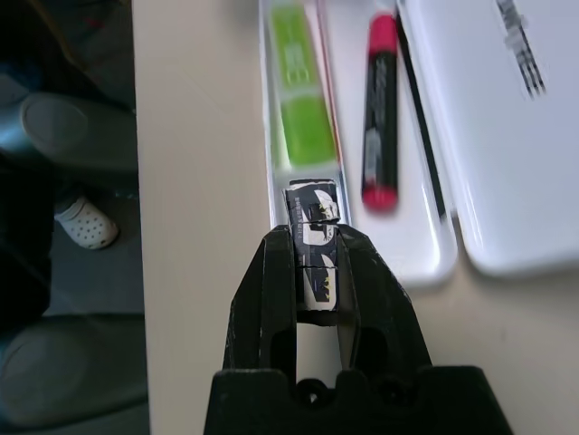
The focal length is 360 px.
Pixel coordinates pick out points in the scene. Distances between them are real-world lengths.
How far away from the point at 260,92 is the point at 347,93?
0.053m

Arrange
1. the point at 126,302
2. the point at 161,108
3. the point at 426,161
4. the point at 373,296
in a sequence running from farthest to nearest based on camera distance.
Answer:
the point at 126,302, the point at 161,108, the point at 426,161, the point at 373,296

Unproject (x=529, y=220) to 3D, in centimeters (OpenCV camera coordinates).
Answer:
(9.8, 0.1, 14.1)

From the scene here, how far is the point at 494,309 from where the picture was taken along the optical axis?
168mm

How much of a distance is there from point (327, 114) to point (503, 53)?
8.6 cm

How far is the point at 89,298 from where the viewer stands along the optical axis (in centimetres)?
89.1

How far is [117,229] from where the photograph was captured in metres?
0.929

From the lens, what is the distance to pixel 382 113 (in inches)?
7.46

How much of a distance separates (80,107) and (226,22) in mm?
236

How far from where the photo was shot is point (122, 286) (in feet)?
2.927

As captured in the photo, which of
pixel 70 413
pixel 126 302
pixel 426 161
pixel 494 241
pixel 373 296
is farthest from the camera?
pixel 126 302

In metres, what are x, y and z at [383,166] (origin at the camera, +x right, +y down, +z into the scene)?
(0.050, -0.026, 0.179)

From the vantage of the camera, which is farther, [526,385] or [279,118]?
[279,118]

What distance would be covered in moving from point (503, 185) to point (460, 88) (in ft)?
0.192

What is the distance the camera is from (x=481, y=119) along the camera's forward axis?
167 millimetres

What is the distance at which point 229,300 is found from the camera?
0.585 ft

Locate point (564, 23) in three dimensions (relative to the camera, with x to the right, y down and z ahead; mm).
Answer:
(109, -76, 138)

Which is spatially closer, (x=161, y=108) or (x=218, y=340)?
(x=218, y=340)

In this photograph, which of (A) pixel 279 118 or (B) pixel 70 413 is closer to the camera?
(A) pixel 279 118

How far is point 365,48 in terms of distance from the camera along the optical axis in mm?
221

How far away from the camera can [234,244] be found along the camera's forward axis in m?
0.188

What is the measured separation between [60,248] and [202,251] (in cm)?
92.6

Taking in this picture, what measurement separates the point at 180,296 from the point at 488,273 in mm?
153
